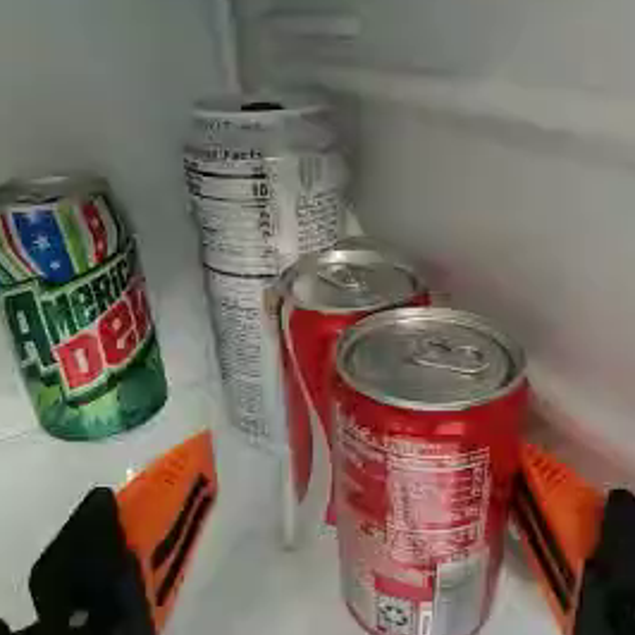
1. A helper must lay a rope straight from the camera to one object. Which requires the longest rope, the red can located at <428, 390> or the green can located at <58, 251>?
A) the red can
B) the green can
B
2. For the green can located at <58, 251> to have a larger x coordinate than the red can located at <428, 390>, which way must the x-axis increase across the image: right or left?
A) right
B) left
B
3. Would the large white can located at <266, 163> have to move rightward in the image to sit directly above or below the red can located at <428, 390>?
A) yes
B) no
A
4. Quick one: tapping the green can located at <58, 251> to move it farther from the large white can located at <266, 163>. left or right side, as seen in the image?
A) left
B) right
B
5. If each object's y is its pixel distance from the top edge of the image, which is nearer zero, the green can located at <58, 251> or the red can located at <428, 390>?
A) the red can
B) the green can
B
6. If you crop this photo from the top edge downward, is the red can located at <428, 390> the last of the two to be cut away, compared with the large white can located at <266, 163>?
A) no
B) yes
B
